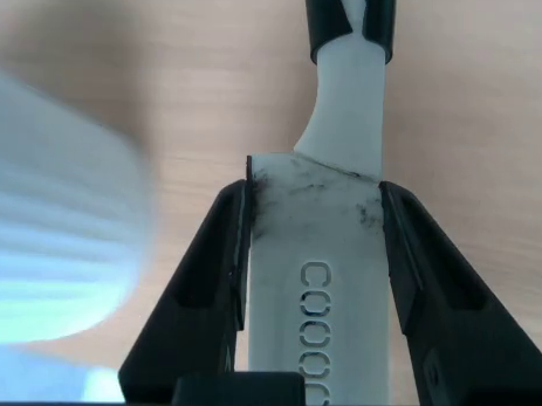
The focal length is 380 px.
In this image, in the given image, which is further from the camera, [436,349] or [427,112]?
[427,112]

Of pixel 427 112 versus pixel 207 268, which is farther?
pixel 427 112

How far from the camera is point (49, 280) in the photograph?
0.716 ft

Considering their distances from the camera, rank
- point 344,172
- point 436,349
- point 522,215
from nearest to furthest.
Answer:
point 436,349 < point 344,172 < point 522,215

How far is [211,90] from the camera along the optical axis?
1.094 ft

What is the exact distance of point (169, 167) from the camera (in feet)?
1.114

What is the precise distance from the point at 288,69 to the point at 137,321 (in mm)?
243

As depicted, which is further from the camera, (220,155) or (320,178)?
(220,155)

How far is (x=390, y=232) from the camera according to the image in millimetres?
113

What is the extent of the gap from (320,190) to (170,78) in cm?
27.3

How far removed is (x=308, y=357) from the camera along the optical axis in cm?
11.3

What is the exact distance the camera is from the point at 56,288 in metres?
0.226

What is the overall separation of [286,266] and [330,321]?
0.84 inches

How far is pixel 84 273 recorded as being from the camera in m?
0.239

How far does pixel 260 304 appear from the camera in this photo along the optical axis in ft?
0.384

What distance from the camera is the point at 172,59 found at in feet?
1.158

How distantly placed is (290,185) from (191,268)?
0.046 metres

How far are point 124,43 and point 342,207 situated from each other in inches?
13.46

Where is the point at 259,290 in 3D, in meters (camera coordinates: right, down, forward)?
(-0.004, 0.027, 0.117)

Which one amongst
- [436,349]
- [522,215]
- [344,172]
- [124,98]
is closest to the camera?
[436,349]

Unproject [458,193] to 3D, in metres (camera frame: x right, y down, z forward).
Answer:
(0.131, -0.007, 0.262)

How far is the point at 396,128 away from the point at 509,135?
3.04 inches

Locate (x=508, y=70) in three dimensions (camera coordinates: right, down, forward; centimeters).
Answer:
(16.5, -9.2, 25.7)
